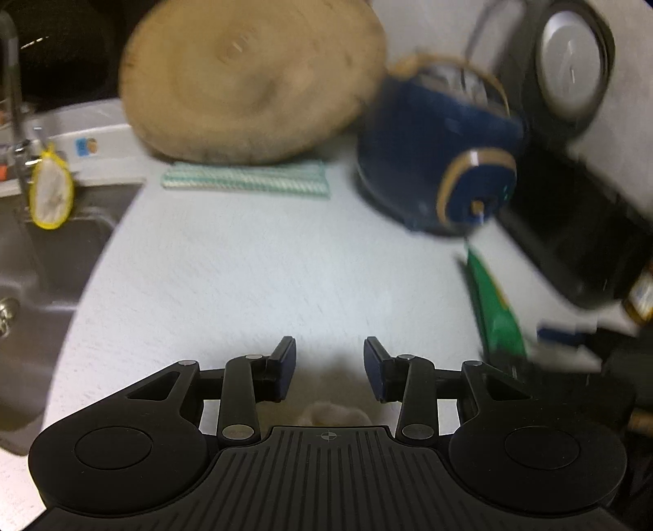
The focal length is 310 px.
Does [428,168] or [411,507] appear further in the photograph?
[428,168]

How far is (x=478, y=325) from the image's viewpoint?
283 mm

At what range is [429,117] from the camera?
0.907 ft

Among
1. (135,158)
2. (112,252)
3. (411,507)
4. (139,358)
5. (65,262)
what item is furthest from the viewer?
(135,158)

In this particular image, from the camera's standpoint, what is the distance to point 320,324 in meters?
0.255

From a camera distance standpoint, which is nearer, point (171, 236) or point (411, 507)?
point (411, 507)

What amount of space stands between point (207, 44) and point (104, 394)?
1.432 ft

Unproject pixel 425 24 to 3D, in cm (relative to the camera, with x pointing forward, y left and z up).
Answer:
(36.5, -16.3, 40.6)

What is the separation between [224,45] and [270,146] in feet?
0.564

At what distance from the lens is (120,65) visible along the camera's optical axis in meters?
0.315

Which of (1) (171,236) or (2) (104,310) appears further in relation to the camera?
(1) (171,236)

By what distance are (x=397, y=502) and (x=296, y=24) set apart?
1.553 feet

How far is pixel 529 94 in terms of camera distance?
0.367 metres

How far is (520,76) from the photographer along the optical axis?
0.350 meters

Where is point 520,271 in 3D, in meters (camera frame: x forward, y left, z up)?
(0.376, -0.276, -0.001)

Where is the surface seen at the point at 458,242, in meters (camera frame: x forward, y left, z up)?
(0.393, -0.180, 0.039)

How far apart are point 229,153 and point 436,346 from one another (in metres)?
0.362

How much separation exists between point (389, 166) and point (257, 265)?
184 mm

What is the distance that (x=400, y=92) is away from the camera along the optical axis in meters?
0.290

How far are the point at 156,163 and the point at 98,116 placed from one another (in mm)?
165

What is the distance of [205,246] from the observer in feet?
0.987

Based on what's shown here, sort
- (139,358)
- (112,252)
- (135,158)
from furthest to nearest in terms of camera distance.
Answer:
(135,158) → (112,252) → (139,358)

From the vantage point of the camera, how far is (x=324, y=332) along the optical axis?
0.817 ft
